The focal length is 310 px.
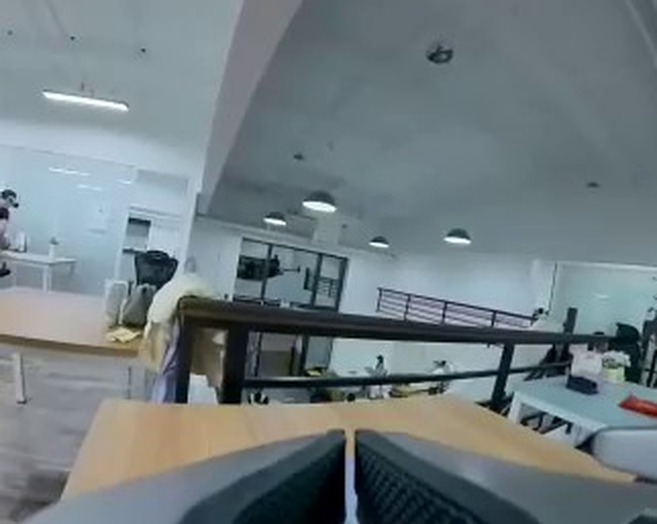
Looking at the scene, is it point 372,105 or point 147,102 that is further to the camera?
point 147,102

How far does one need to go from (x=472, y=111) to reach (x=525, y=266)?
11.269 feet

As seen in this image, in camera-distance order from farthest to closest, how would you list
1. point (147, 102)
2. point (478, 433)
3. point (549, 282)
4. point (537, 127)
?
point (549, 282) > point (147, 102) > point (537, 127) > point (478, 433)

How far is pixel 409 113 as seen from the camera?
12.186 ft

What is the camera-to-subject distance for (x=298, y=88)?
11.848 ft

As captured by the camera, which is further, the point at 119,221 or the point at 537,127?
the point at 119,221

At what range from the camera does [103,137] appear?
410.3 cm

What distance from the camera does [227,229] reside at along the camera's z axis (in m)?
6.730

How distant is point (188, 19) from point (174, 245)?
3.289m

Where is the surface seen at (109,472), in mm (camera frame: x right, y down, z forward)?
(-373, 346, 388)

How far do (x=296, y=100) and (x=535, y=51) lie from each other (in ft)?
9.401

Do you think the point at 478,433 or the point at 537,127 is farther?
the point at 537,127

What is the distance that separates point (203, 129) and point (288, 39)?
8.276 ft

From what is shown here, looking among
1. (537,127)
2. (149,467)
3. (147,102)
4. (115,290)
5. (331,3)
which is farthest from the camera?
(147,102)

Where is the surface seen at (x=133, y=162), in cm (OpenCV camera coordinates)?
(-308.9, -161.1, 435.8)

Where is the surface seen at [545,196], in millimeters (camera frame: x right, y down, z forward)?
(3832, -1208, 4693)

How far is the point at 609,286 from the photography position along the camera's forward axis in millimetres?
4122

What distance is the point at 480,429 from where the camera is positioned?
2.568 ft

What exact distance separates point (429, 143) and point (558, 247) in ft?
9.158

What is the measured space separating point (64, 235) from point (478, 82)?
5751mm

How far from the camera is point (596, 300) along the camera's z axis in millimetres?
4257

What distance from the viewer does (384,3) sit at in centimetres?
218.2

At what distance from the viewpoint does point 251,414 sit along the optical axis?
2.359 ft
